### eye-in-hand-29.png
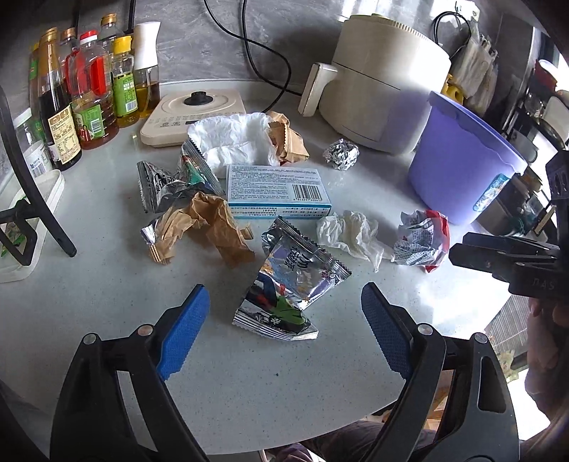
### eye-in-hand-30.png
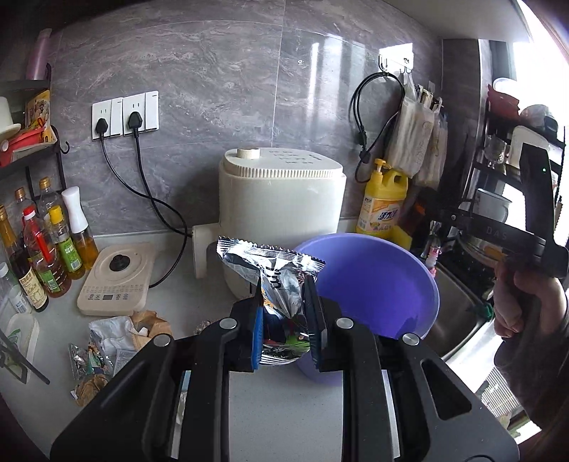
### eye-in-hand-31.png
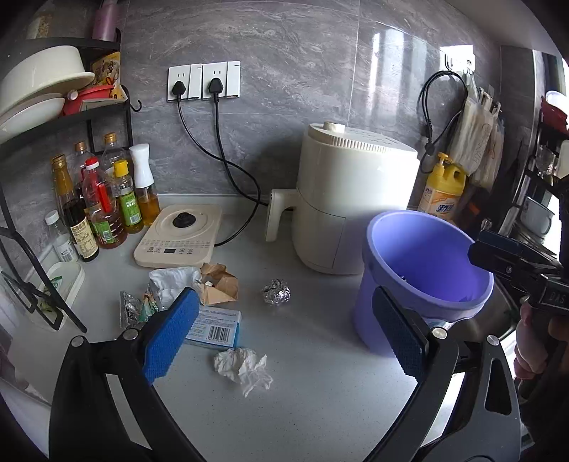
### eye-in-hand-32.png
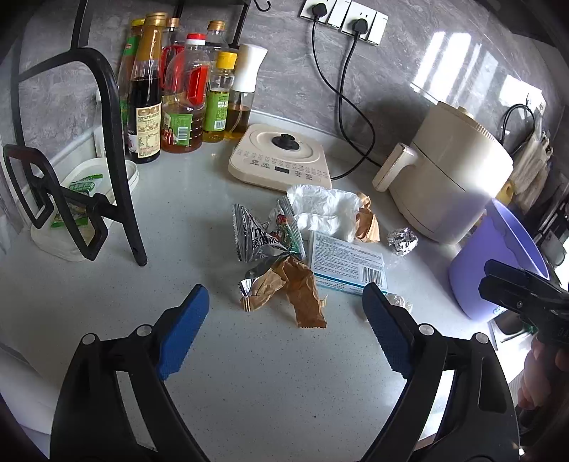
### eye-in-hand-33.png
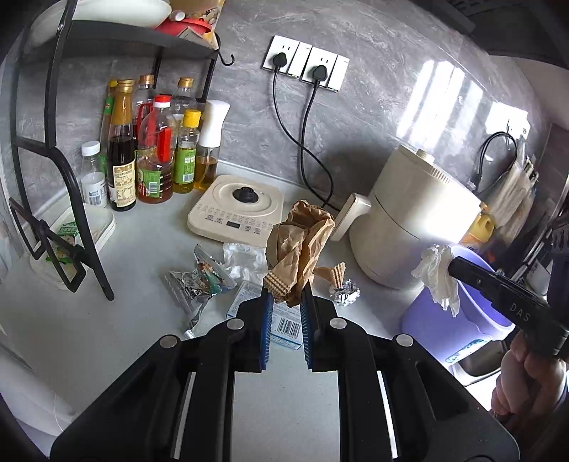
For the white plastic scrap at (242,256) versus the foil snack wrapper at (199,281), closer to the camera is the foil snack wrapper.
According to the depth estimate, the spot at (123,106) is 10 inches from the camera.
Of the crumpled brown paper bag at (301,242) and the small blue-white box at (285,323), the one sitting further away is the small blue-white box.
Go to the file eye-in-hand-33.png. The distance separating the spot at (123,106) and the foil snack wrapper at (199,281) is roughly 12 inches.
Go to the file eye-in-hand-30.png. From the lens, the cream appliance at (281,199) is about 12 inches away.
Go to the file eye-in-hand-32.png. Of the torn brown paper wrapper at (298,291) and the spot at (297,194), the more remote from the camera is the spot at (297,194).
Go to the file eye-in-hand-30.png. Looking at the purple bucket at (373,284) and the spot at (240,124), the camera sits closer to the purple bucket at (373,284).
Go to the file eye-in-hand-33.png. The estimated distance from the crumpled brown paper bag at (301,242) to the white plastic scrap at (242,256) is 8 inches.
